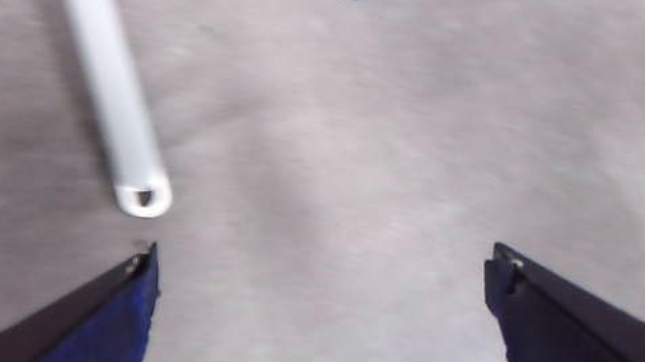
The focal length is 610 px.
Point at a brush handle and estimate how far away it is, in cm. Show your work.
Position in the image: (142, 183)
Endpoints: (82, 65), (129, 52)
Size in the image = sqrt((129 - 82)^2 + (65 - 52)^2) = 49 px
Actual size ≈ 2.3 cm
Distance = focal length * actual size / size in the image = 610 * 2.3 / 49 = 28.6 cm
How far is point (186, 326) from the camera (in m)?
0.095
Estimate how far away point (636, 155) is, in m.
0.393
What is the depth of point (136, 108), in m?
0.291
